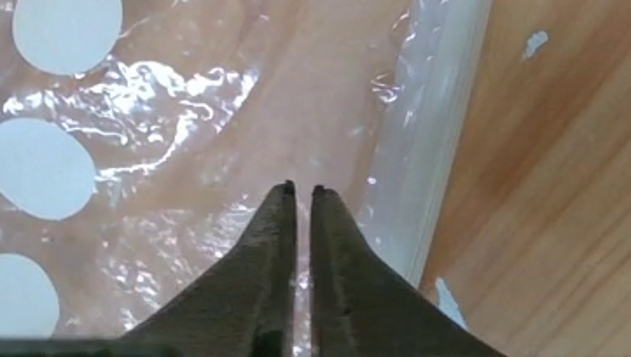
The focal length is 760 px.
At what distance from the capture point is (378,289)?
0.096 meters

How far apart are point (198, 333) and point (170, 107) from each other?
0.393ft

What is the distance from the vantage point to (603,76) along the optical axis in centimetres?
15.5

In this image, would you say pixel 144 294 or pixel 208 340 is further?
pixel 144 294

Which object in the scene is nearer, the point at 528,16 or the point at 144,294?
the point at 528,16

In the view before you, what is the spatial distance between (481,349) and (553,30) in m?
0.095

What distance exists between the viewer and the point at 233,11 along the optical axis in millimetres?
189

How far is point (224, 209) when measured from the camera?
7.76 inches

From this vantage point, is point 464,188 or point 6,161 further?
point 6,161

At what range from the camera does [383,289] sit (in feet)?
0.316

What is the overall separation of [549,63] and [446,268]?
52 mm

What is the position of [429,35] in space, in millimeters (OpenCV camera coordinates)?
(26, -32, 169)

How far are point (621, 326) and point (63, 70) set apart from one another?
0.476 ft

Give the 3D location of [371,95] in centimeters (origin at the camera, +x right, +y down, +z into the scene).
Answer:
(1.3, -2.0, 17.8)

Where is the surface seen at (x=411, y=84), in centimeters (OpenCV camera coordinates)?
(2.2, -2.2, 17.3)

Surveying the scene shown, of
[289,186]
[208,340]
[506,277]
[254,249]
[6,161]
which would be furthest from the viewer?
[6,161]

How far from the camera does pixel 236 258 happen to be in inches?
4.18

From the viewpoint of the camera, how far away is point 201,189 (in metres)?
0.197

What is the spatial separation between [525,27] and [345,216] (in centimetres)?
6.5

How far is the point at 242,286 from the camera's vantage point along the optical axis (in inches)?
3.77

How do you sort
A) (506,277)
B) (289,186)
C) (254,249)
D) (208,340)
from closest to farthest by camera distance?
(208,340) → (254,249) → (289,186) → (506,277)

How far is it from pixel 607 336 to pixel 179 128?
0.112 m

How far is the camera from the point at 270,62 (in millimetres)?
188
